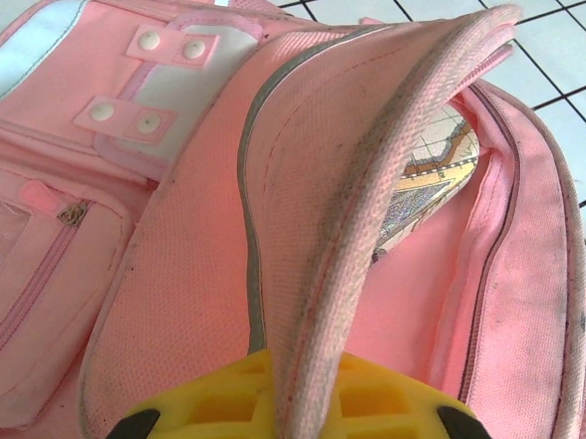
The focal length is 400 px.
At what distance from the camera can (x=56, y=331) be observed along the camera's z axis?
0.201 m

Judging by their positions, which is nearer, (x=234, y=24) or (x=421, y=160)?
(x=421, y=160)

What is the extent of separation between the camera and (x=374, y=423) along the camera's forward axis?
2.35 inches

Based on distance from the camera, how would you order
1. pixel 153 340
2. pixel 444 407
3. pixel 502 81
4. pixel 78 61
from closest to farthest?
1. pixel 444 407
2. pixel 153 340
3. pixel 78 61
4. pixel 502 81

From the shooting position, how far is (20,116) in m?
0.244

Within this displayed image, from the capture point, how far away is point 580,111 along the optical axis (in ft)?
1.321

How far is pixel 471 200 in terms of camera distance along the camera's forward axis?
20.5 centimetres

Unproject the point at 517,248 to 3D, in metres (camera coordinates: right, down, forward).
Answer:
(0.107, 0.014, 0.190)

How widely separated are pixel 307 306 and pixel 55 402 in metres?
0.198

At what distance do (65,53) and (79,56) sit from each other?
0.011 metres

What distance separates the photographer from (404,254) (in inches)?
7.99

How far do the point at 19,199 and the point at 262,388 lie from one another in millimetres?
227

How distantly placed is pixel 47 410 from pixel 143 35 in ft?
0.784

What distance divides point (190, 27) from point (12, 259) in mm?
186

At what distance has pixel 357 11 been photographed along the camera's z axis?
1.332 ft

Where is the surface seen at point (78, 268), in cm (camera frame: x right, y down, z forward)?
(-11.9, 2.7, 21.3)

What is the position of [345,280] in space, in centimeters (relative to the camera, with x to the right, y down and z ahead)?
(0.8, 1.0, 6.4)

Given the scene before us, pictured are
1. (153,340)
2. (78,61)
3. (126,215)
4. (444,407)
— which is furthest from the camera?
(78,61)

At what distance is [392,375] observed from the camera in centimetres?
7.5

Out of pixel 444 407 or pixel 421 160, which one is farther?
pixel 421 160

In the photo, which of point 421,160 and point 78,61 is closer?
point 421,160

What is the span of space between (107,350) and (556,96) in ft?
1.514

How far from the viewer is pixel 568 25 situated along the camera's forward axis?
45.6 cm
